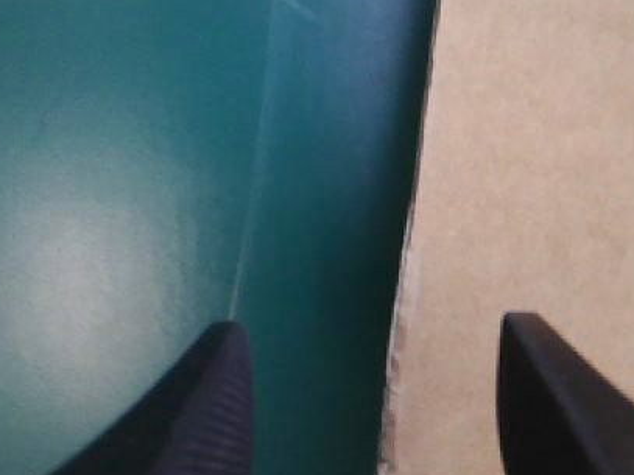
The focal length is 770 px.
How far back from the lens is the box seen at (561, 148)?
about 22.0 cm
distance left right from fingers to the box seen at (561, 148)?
5.5 cm to the right
